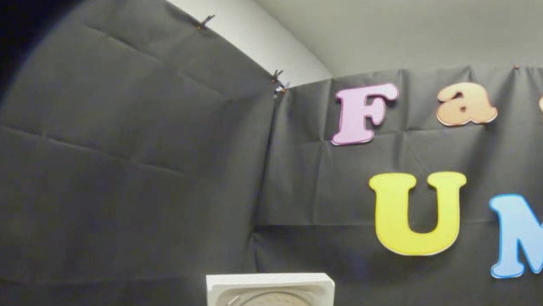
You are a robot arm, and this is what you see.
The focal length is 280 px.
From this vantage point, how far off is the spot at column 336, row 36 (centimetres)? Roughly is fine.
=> 272
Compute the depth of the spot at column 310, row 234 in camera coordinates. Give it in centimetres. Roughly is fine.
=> 99
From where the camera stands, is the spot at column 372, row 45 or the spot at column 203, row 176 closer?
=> spot at column 203, row 176
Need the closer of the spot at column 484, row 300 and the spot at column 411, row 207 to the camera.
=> spot at column 484, row 300
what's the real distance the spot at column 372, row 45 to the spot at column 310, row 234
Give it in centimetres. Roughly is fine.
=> 251
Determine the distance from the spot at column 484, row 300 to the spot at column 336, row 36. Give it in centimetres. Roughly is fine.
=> 297
